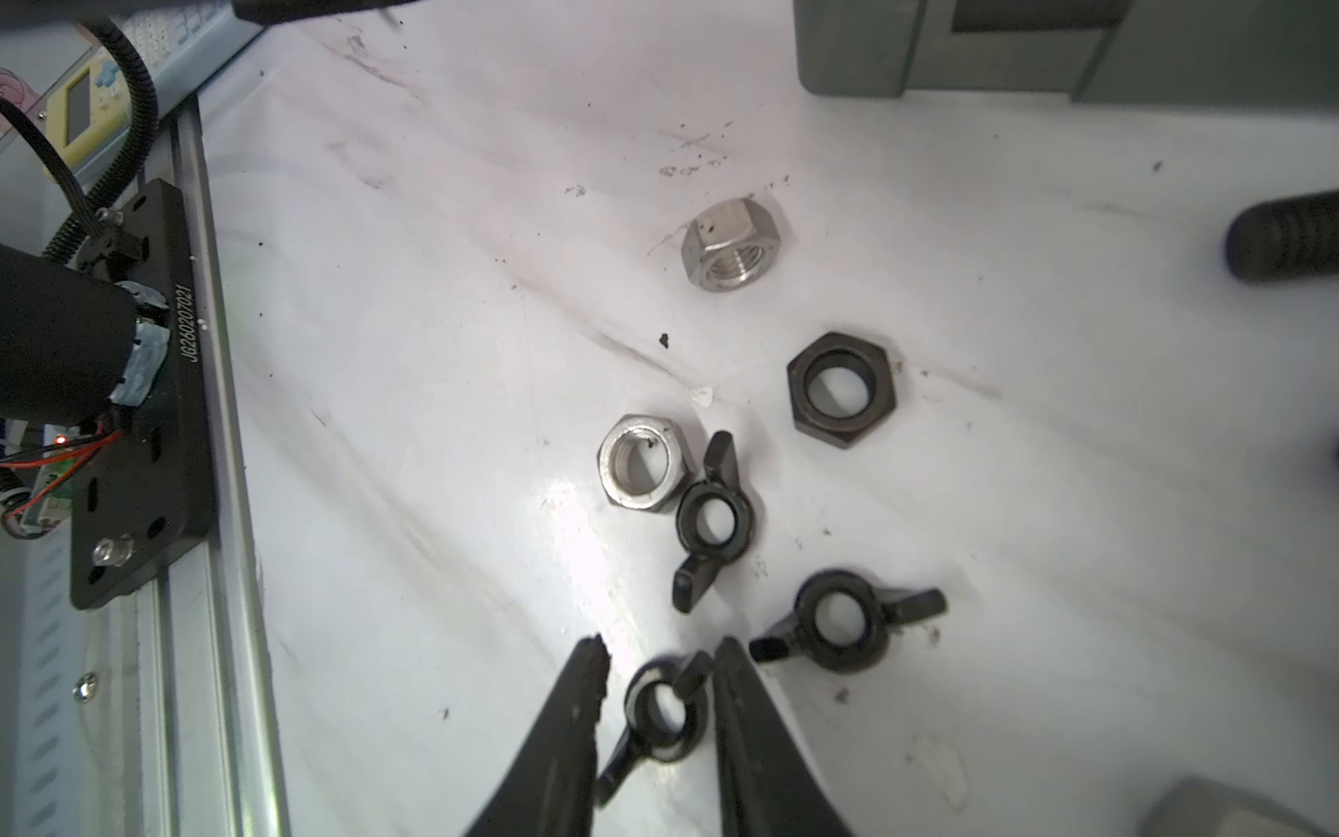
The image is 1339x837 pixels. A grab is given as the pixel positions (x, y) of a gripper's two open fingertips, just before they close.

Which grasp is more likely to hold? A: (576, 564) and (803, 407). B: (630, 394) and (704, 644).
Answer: B

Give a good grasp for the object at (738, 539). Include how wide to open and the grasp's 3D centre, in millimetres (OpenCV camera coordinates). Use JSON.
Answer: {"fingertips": [[614, 361], [750, 686]], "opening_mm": 89, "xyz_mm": [6, 27, 128]}

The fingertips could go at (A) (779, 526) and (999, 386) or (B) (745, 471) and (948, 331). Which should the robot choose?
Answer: B

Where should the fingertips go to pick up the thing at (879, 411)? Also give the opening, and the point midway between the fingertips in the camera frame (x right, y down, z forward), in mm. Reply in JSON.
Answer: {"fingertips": [[749, 381], [940, 416]], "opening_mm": 46, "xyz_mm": [48, 0, 121]}

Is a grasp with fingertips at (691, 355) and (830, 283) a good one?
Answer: No

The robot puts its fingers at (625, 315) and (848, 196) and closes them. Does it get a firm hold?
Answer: Yes

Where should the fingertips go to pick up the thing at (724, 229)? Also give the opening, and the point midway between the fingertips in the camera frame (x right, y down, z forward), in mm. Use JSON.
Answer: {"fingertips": [[653, 317], [812, 197]], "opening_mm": 56, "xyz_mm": [23, -37, 137]}

